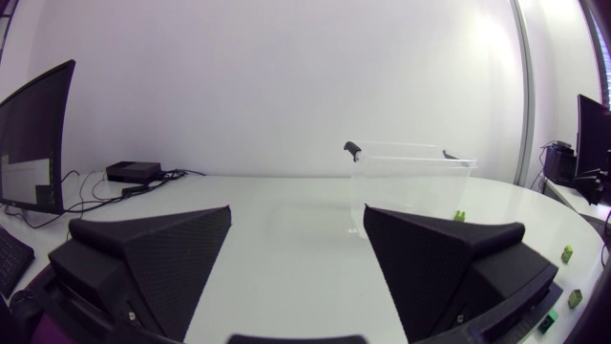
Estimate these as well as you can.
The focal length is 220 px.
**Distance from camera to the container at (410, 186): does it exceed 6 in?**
yes

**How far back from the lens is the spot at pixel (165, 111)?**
29.2 in

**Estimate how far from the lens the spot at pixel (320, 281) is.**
11.7 in

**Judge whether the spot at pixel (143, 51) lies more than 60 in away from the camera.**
no

